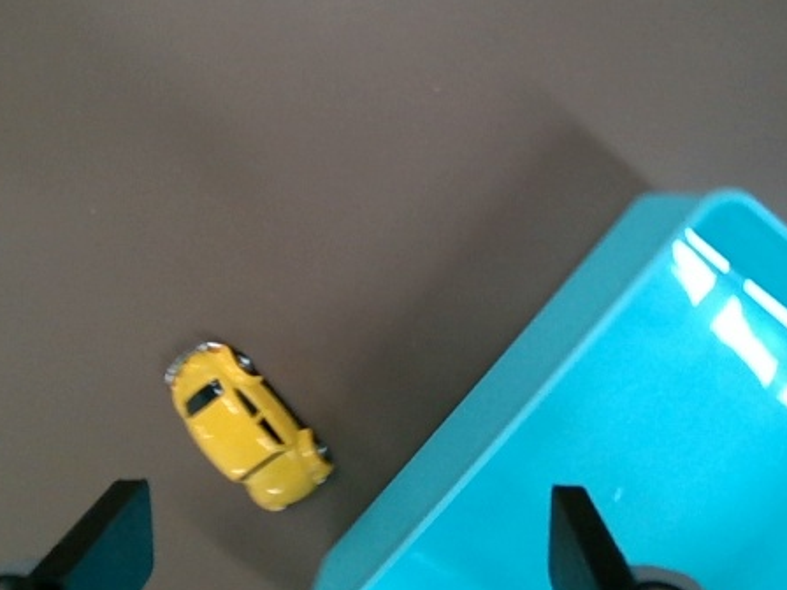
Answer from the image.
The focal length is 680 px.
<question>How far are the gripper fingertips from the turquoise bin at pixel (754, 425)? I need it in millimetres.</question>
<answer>About 325 millimetres.</answer>
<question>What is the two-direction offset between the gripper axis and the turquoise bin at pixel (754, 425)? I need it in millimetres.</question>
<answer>Right 222 millimetres, down 70 millimetres.</answer>
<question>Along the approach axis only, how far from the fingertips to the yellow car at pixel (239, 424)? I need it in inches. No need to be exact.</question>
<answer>About 8 inches.</answer>
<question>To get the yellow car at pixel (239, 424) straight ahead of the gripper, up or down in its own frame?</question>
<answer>Down.</answer>
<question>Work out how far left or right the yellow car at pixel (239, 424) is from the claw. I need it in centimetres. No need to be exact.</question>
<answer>Left 8 centimetres.</answer>
